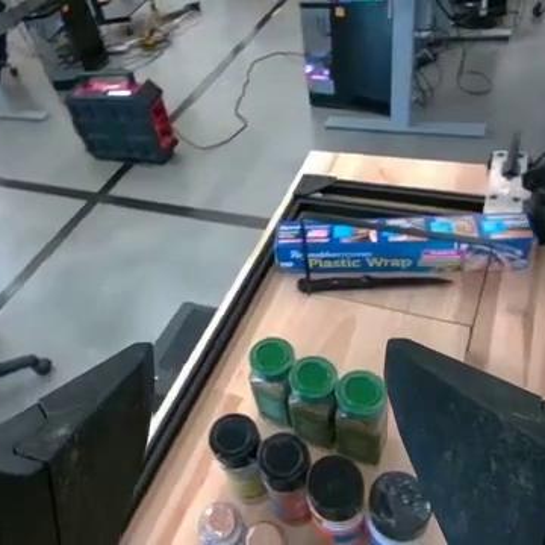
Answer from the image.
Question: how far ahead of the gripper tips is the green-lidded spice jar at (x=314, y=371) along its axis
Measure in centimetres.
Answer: 29.8

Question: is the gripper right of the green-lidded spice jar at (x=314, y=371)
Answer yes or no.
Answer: No.

